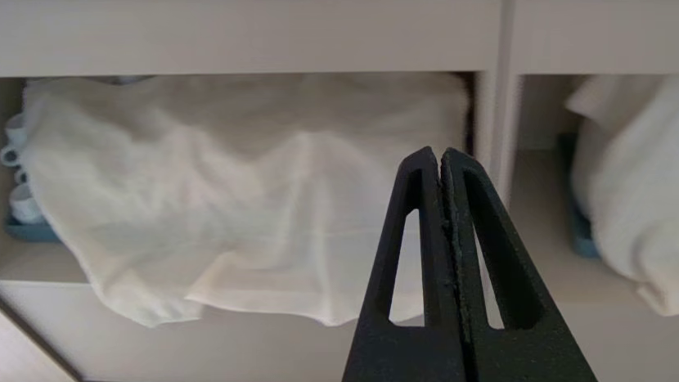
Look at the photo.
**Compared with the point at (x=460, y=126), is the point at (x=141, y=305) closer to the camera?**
Nope

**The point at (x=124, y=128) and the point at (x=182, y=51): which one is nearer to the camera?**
The point at (x=182, y=51)

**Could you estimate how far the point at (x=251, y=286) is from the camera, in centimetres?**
84.5 centimetres

